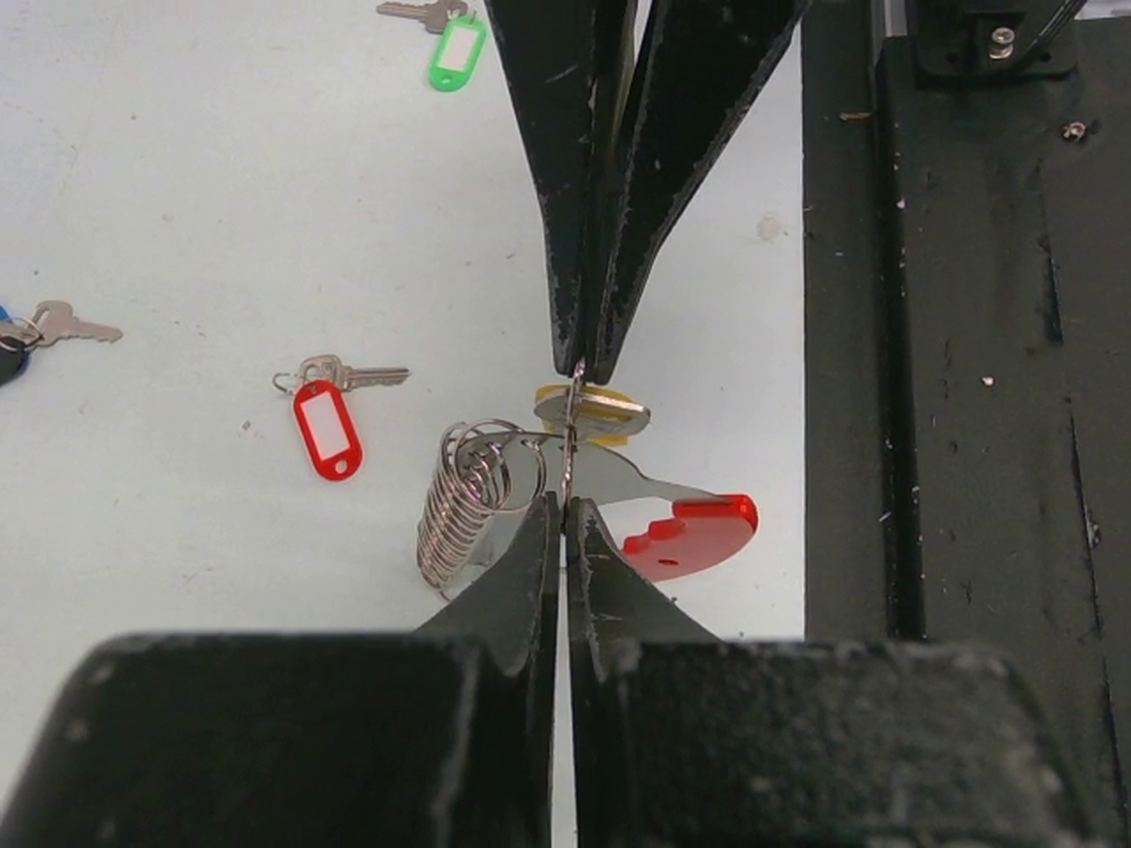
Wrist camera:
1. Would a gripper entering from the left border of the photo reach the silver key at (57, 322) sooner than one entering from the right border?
Yes
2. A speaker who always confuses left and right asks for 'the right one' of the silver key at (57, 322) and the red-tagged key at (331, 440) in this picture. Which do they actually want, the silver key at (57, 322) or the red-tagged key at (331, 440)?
The silver key
